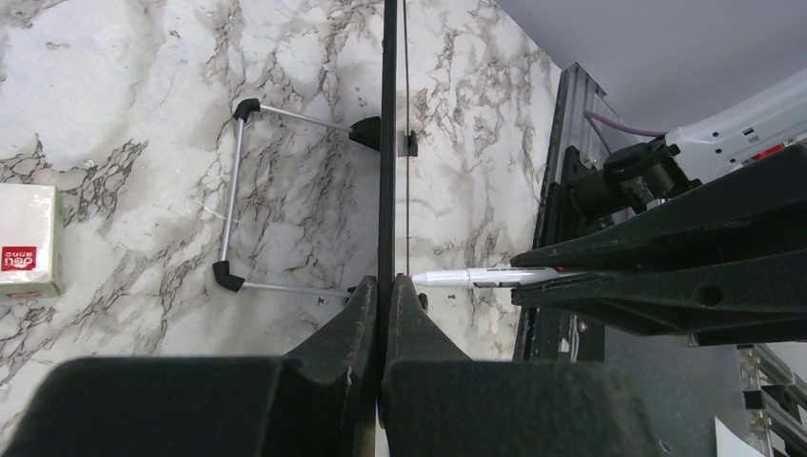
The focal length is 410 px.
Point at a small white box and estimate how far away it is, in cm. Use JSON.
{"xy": [31, 221], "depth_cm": 21.2}
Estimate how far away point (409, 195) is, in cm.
41.5
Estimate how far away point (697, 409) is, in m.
0.599
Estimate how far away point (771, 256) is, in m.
0.146
